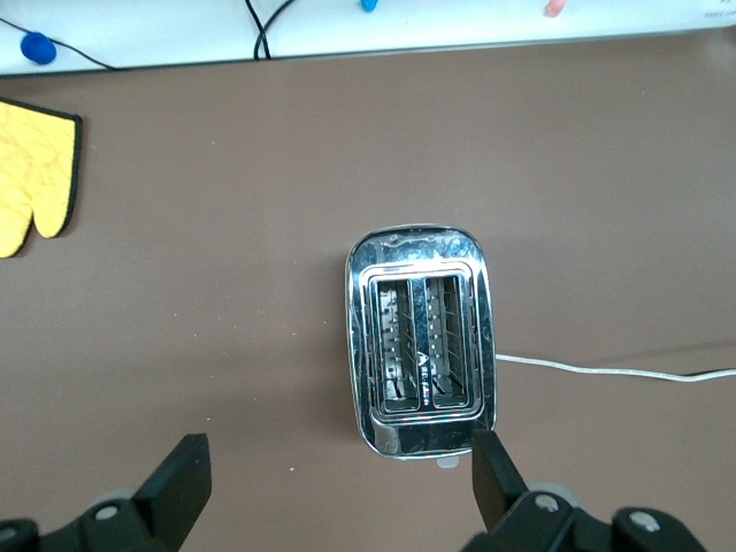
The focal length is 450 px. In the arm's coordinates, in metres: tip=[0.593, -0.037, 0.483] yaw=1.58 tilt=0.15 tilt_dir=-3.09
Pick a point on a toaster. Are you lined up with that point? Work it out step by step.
Toaster: pixel (422, 339)
Spot straight below the gripper: (360, 345)
Offset right in the picture ≈ 0.065 m
Offset up in the picture ≈ 0.005 m
Picture right, in the arm's axes = (cos(yaw), sin(yaw)) = (cos(1.58), sin(1.58)) = (-0.009, 1.000)
Picture up, in the arm's axes = (-sin(yaw), cos(yaw)) = (-1.000, -0.009)
Move = offset right × picture right + offset up × picture up = 0.065 × (-0.009, 1.000) + 0.005 × (-1.000, -0.009) = (-0.006, 0.065) m
Target = tip + move = (0.593, -0.037) + (-0.006, 0.065) = (0.587, 0.028) m
Length of the move = √((-0.006)² + 0.065²) = 0.065 m
Lined up (within 0.02 m)? 0.065 ≥ 0.02, so no
